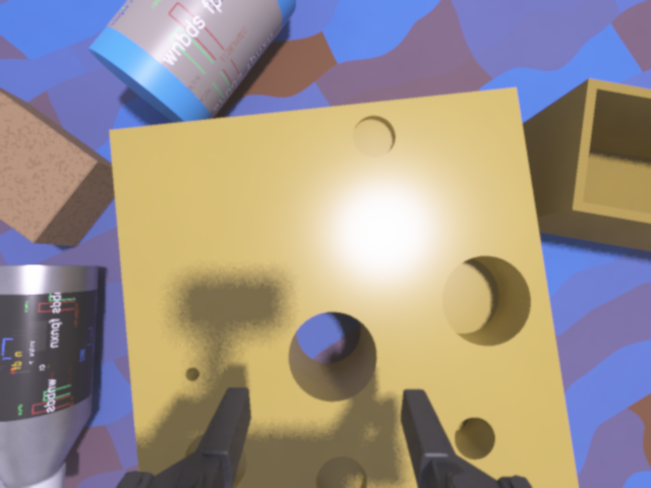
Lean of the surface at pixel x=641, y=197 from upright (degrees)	90
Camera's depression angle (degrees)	86
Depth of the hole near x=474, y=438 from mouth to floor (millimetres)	28
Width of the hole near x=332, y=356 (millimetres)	45
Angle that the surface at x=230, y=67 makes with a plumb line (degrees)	13
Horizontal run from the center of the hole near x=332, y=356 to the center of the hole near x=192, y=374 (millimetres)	70
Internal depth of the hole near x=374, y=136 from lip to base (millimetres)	4
